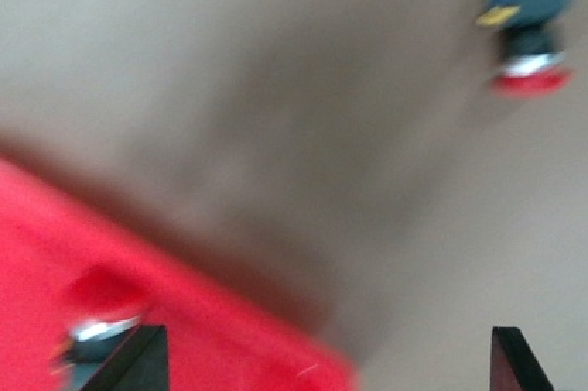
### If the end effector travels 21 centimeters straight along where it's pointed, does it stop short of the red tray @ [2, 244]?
Nope.

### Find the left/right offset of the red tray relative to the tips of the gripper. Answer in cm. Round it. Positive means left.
+17

